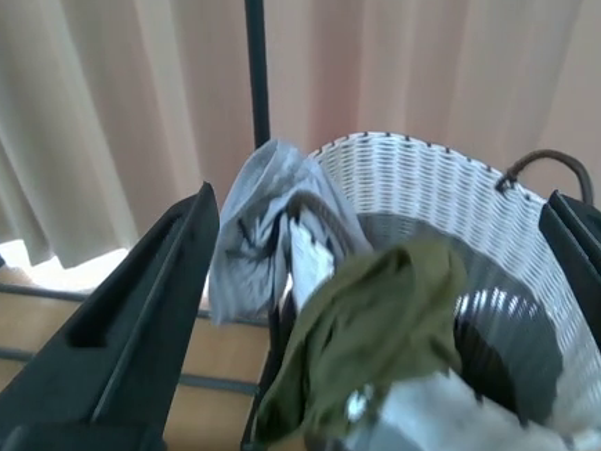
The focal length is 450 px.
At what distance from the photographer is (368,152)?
28.90 inches

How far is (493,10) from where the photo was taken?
666mm

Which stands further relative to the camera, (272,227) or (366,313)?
(272,227)

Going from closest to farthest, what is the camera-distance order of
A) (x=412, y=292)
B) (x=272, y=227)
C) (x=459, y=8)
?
(x=412, y=292) < (x=272, y=227) < (x=459, y=8)

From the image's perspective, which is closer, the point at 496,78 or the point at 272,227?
the point at 272,227

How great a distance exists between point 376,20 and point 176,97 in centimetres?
37.3

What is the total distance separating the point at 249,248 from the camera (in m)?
0.533

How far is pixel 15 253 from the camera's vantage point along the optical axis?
1.039m

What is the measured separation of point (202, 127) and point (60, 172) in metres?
0.296

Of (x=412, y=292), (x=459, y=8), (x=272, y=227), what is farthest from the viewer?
(x=459, y=8)

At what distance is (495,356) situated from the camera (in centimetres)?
69.4

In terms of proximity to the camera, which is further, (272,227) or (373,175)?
(373,175)

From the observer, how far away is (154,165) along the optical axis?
2.943 ft

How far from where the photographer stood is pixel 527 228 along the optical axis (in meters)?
0.559

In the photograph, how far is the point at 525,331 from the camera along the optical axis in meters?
0.613

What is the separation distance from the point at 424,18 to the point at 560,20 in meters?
0.210

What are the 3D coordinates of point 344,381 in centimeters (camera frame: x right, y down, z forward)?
(3.7, 12.8, 36.8)

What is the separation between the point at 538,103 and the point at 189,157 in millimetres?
656

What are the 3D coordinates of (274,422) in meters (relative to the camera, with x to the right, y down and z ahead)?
(-0.023, 0.182, 0.419)

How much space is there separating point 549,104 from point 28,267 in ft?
3.607

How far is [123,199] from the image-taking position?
0.974 m

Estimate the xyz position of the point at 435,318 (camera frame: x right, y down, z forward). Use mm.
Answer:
(108, 74, 347)

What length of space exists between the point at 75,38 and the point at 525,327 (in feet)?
2.719
